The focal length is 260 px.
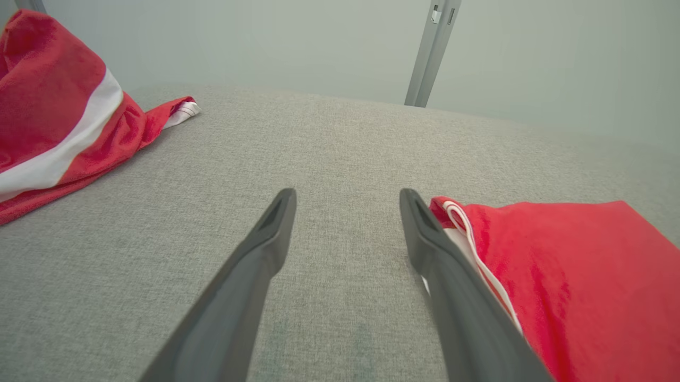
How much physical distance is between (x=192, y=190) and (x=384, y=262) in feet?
0.553

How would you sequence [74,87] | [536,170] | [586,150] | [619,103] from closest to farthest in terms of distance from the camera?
[74,87] → [536,170] → [586,150] → [619,103]

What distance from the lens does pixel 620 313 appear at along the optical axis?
0.145m

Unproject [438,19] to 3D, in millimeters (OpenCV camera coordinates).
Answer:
(243, -397, 616)

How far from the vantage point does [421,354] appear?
149 mm

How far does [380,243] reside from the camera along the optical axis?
197 mm

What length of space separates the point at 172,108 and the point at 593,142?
0.624 meters

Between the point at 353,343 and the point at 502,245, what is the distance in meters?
0.120

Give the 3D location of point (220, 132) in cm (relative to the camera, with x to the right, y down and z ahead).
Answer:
(-13.3, -5.7, 29.0)

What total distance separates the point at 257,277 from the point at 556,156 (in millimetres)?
415

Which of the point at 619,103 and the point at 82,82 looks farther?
the point at 619,103

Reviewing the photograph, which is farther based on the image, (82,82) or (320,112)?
(320,112)

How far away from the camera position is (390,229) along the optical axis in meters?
0.208

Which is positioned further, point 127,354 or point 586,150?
point 586,150

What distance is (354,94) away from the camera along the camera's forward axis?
0.731m

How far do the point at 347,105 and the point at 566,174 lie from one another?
297mm

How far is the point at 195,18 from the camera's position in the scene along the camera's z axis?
0.621m

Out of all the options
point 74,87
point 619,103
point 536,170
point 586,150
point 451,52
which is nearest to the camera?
point 74,87

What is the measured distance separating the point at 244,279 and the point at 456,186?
0.775ft

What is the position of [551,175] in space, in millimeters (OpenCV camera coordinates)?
(249, -9, 295)

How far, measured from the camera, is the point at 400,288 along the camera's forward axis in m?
0.174

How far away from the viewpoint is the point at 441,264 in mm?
72

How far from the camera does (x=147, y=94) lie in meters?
0.369
